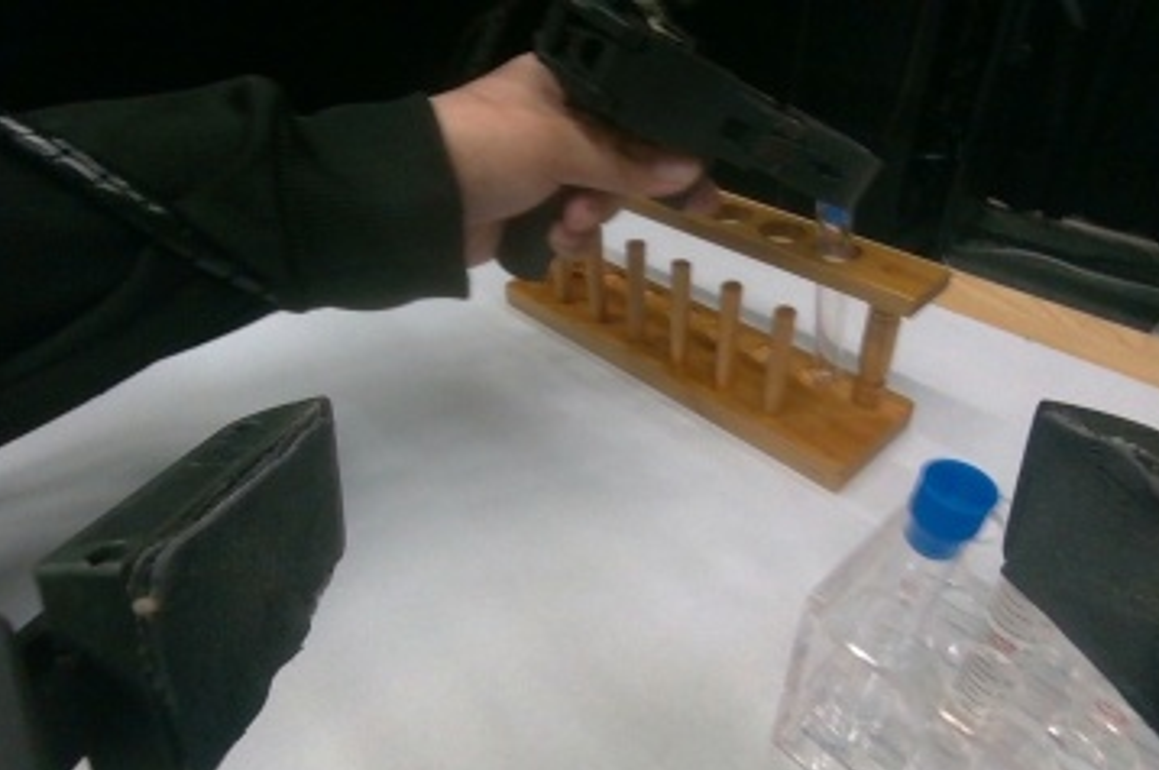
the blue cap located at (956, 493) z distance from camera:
151 millimetres
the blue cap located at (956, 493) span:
22 millimetres
